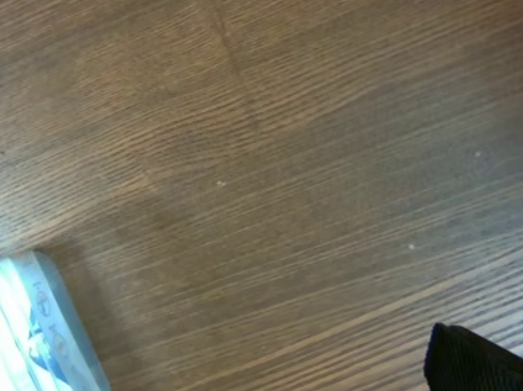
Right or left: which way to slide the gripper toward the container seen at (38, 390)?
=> Left
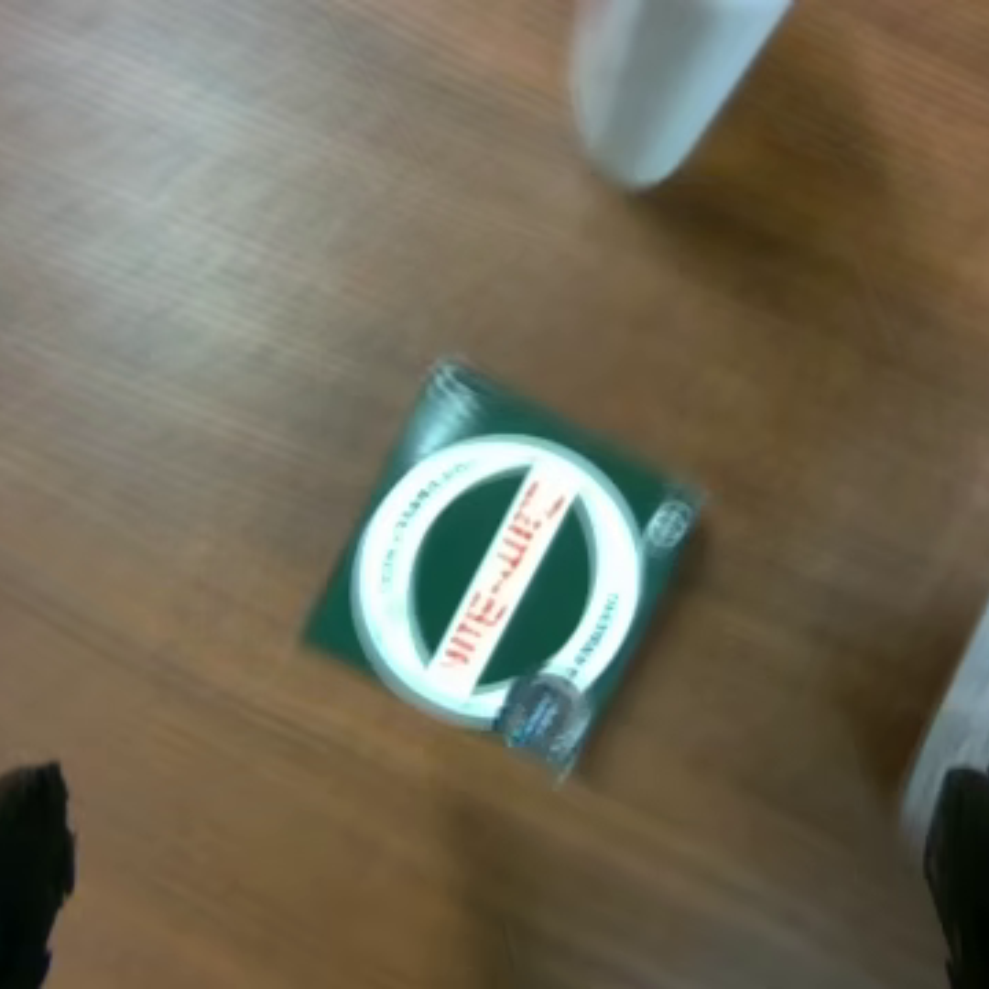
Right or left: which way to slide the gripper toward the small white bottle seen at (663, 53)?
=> Right
